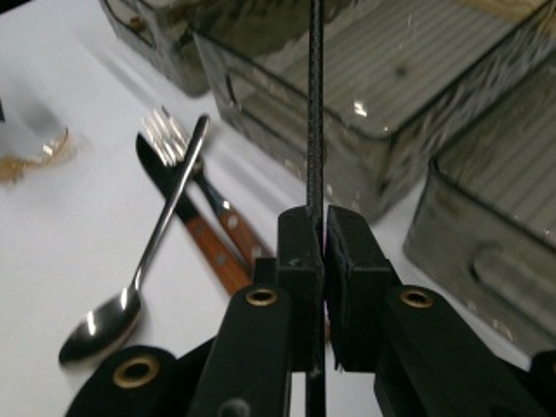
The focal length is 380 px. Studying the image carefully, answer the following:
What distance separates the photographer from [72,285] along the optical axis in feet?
0.752

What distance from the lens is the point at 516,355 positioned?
178 millimetres

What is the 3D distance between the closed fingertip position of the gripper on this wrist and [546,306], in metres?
0.106

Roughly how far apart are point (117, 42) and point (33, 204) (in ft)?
0.633

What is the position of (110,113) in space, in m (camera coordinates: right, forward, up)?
(-0.140, 0.314, 0.079)

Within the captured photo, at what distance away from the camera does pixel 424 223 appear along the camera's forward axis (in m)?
0.174

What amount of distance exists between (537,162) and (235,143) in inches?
7.83

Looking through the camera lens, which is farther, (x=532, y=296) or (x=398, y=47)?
(x=398, y=47)

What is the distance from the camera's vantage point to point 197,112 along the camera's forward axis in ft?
0.990

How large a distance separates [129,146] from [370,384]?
0.233 m

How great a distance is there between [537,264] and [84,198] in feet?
0.876

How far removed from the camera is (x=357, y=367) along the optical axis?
76 millimetres

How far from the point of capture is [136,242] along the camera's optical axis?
9.45 inches

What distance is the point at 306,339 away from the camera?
7.5 cm

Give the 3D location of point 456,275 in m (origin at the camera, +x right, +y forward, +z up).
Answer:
(0.086, 0.181, -0.032)

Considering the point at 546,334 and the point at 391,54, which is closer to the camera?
the point at 546,334

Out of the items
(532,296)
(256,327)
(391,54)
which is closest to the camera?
(256,327)

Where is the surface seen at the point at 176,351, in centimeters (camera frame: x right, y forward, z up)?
(-5.4, 19.9, -7.6)

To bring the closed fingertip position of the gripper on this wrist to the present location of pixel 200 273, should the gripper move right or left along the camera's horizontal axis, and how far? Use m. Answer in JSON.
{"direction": "left", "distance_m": 0.055}

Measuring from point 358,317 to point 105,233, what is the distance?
0.216 metres

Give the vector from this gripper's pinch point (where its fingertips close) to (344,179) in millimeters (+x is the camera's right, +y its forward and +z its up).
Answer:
(27, 95, 22)

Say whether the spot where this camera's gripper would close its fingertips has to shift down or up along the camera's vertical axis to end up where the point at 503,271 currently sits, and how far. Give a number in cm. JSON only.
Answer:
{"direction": "down", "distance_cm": 1.9}

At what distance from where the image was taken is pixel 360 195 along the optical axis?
20.8cm

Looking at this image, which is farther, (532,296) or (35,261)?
(35,261)

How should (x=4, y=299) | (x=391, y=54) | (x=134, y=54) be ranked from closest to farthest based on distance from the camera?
1. (x=4, y=299)
2. (x=391, y=54)
3. (x=134, y=54)

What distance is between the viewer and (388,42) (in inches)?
12.56

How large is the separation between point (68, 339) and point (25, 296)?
56 mm
